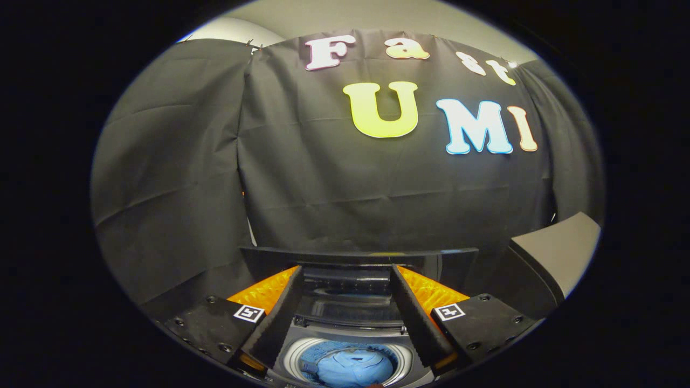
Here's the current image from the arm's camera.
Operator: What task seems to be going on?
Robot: Possibly loading or unloading a washing machine
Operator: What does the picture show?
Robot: A fisheye view shows a gripper with orange and black fingers above a round opening with something blue inside, in front of black curtains bearing colourful letters that spell "Fast UMI".
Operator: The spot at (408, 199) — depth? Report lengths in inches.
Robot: 27.7
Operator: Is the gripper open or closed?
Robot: Open
